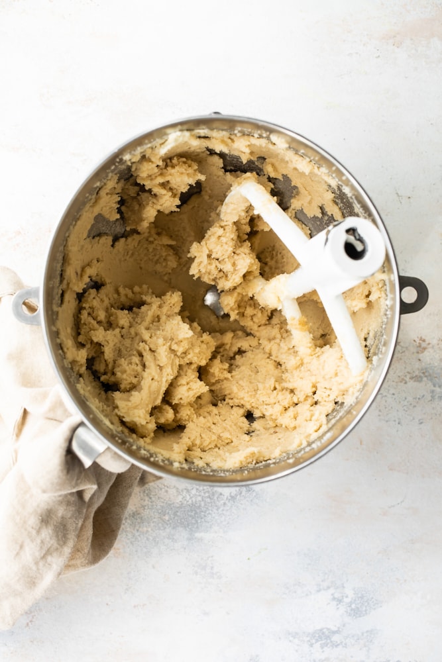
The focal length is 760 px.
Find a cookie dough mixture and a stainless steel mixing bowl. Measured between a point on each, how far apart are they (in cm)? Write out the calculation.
Cookie dough mixture: at (171, 323), depth ≈ 49.8 cm
Stainless steel mixing bowl: at (338, 424), depth ≈ 45.4 cm
Offset across the image ≈ 11.9 cm
Depth offset = 49.8 - 45.4 = 4.4 cm
Distance = √(offset across the image² + depth offset²) = √(11.9² + 4.4²) = 12.7 cm
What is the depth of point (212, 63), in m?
0.547
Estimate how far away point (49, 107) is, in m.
0.545
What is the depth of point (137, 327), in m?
0.495
